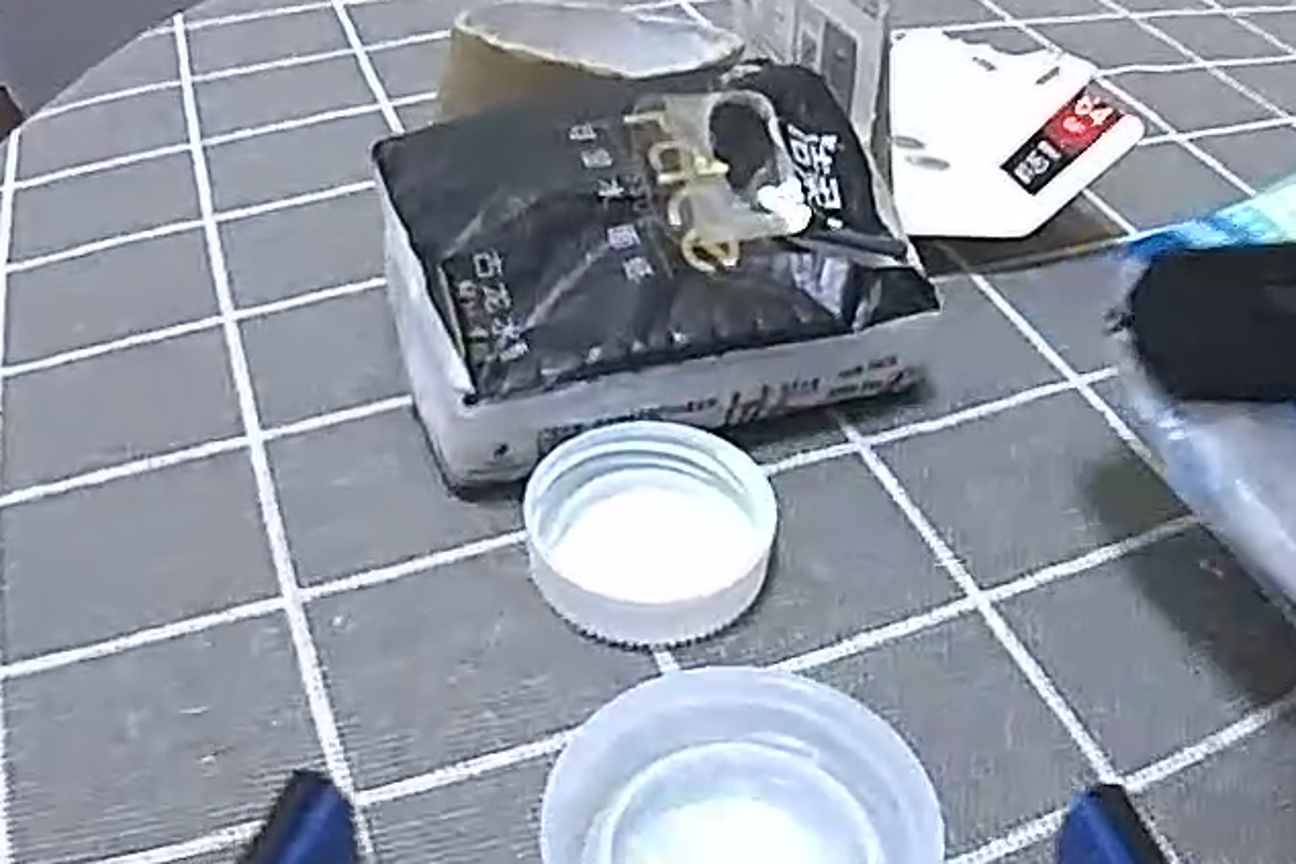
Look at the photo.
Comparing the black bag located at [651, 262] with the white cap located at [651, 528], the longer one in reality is the black bag.
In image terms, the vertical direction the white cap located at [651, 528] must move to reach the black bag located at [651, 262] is up.
